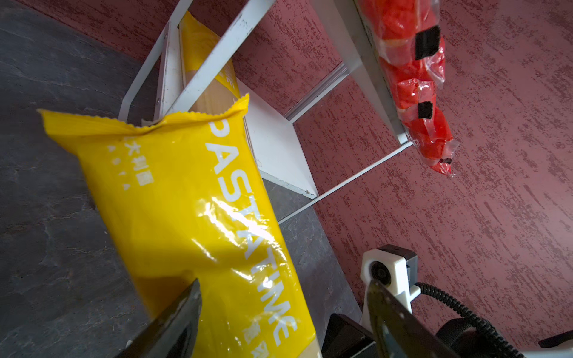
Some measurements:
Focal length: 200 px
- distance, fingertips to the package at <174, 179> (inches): 3
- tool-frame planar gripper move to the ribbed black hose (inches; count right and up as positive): 8, -5
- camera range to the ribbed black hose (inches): 7
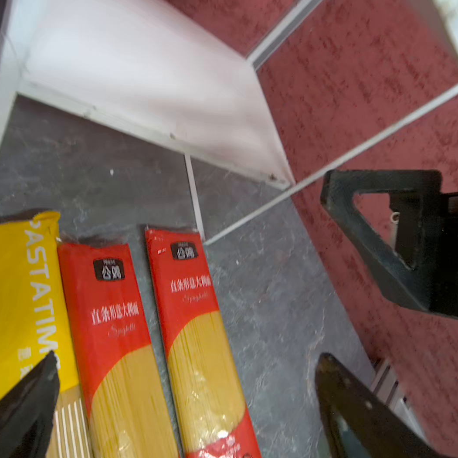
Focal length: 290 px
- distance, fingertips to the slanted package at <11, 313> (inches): 8
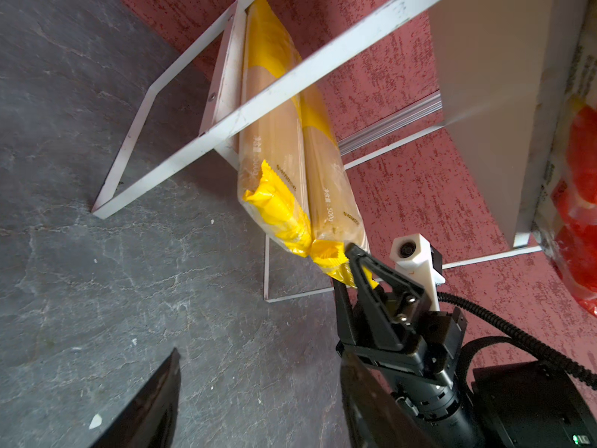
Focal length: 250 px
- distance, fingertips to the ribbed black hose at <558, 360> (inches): 9
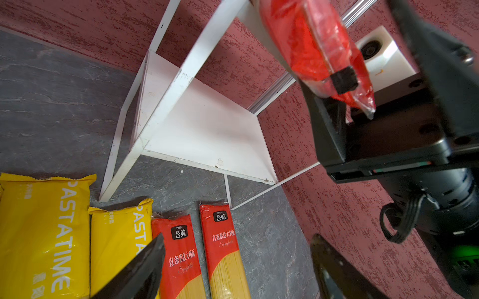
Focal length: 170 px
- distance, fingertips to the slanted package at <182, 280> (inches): 10
